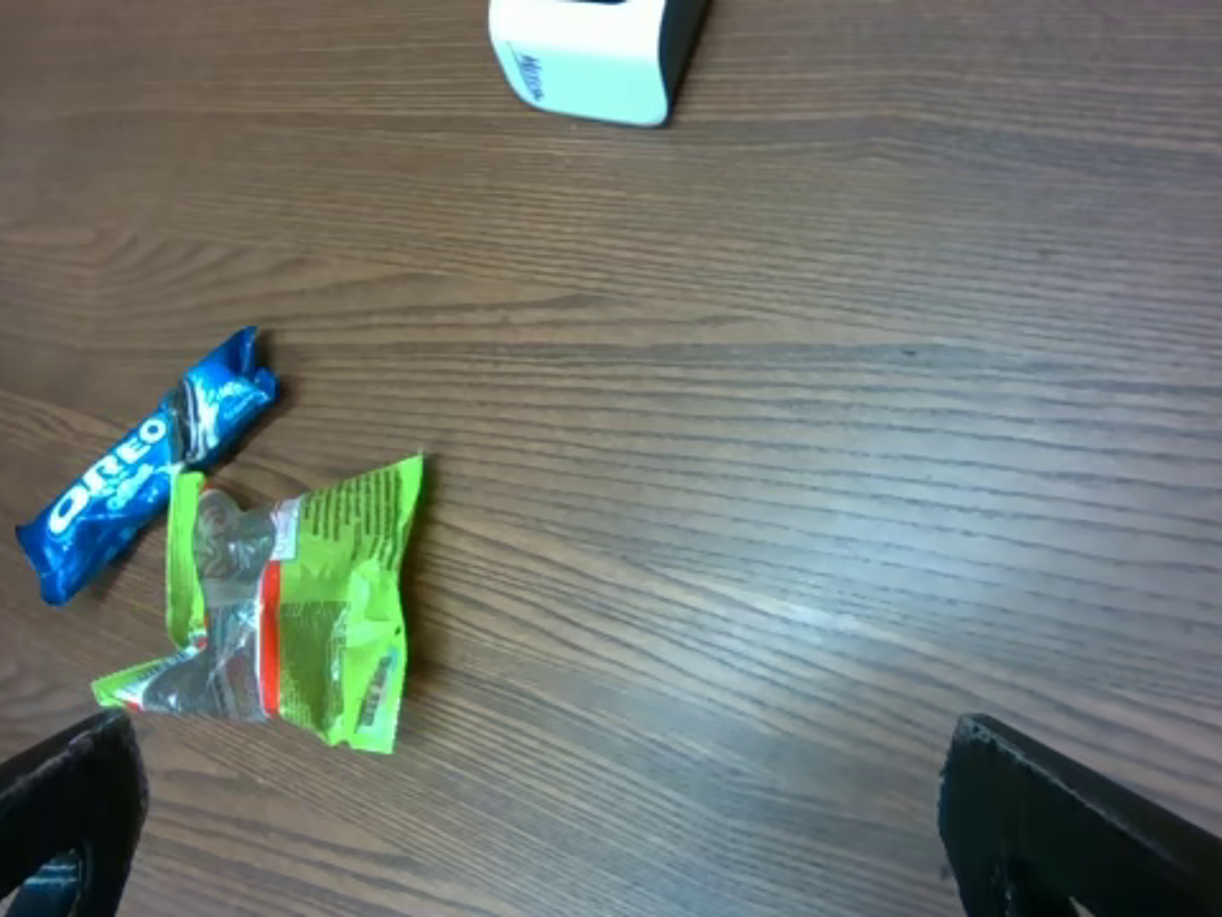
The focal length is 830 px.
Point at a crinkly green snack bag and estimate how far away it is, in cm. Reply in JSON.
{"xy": [296, 599], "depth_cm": 37.7}
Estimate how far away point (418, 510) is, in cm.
42.5
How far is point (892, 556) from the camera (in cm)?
33.7
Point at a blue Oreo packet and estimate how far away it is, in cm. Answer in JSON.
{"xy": [141, 472], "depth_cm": 46.3}
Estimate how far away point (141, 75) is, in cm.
57.9
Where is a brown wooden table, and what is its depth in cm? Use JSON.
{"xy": [877, 434], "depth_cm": 34.8}
